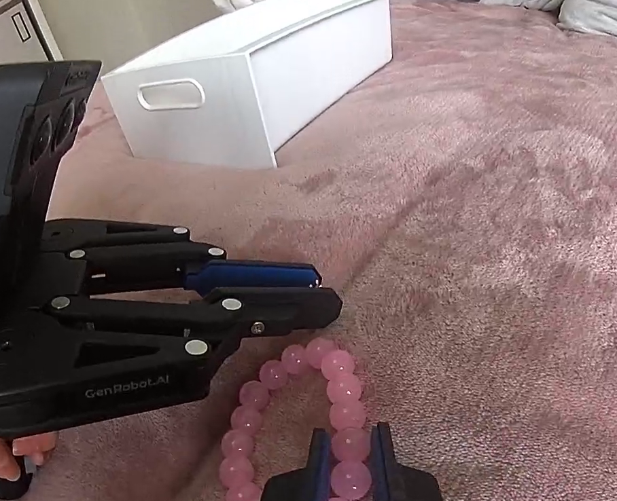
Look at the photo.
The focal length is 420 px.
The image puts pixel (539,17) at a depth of 54.7 centimeters.
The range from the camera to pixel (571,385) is 11.2 centimeters.
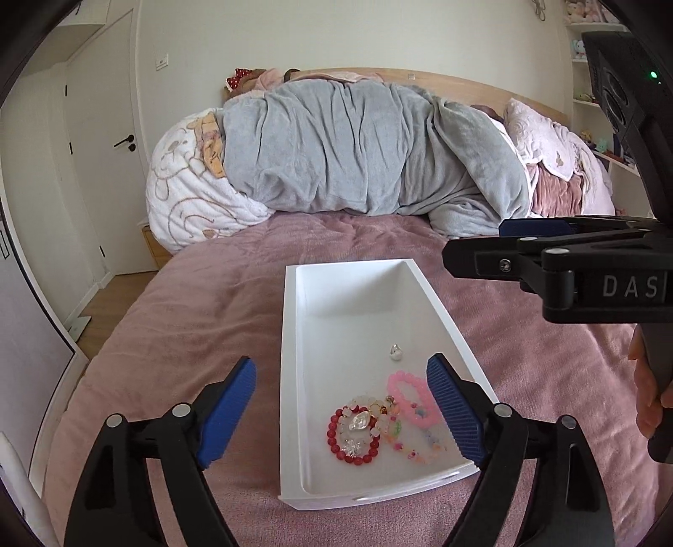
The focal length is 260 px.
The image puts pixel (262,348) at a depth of 34.1 centimeters.
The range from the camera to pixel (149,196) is 52.5 centimeters.
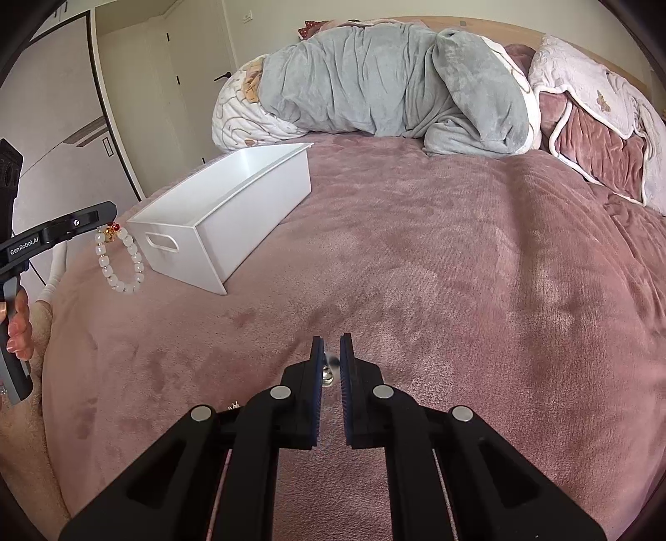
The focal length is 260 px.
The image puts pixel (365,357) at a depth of 17.6 centimeters.
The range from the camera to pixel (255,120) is 71.3 centimeters.
